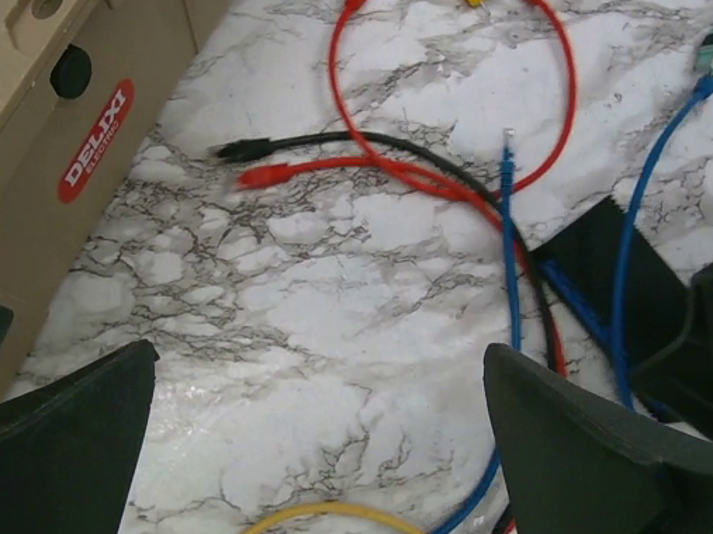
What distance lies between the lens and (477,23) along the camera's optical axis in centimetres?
43.3

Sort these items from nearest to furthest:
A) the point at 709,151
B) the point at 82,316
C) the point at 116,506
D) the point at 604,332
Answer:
1. the point at 116,506
2. the point at 82,316
3. the point at 604,332
4. the point at 709,151

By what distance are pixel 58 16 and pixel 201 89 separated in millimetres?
200

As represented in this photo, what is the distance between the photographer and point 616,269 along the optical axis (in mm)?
372

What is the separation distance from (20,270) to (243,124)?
178mm

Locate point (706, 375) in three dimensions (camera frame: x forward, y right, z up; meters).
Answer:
(0.275, 0.175, -0.054)

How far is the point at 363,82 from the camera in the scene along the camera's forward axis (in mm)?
408

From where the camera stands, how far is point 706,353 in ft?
0.877

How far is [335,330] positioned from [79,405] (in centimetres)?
25.9

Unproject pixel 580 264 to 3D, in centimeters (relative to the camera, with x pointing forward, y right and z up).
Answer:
(37.8, 15.2, 0.1)

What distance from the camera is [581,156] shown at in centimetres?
41.2

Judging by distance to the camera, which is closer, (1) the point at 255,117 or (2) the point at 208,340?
(2) the point at 208,340

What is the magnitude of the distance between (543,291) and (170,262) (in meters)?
0.251

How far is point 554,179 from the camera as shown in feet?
1.329

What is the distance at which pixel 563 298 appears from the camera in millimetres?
379

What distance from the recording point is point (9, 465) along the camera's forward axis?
8.2 cm

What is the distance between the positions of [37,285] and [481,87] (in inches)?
12.97

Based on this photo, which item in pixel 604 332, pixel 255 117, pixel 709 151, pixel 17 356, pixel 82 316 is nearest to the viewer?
pixel 17 356

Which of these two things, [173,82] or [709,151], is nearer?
[173,82]

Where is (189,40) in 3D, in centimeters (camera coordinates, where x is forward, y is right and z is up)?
(36.5, -11.1, 15.0)

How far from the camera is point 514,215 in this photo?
39.3 centimetres

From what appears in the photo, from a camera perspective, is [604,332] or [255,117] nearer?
[604,332]

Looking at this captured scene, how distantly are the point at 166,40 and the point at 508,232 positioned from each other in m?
0.250
